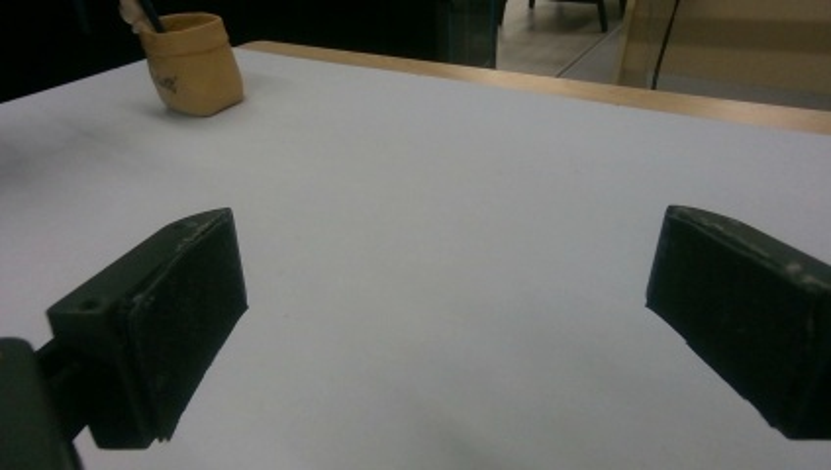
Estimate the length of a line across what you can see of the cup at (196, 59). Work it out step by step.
Real size ≈ 7.5 cm
Endpoints: (152, 75), (230, 47)
Size in the image = √((230 − 152)² + (75 − 47)²) = 83 px
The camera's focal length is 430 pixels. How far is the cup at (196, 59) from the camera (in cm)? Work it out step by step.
Depth = focal length × real size ÷ size in the image = 430 × 7.5 ÷ 83 = 38.9 cm
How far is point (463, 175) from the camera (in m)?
0.291
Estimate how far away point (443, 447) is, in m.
0.150
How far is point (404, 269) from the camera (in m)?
0.223
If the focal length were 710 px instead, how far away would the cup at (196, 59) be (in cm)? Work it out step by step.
Depth = focal length × real size ÷ size in the image = 710 × 7.5 ÷ 83 = 64.2 cm
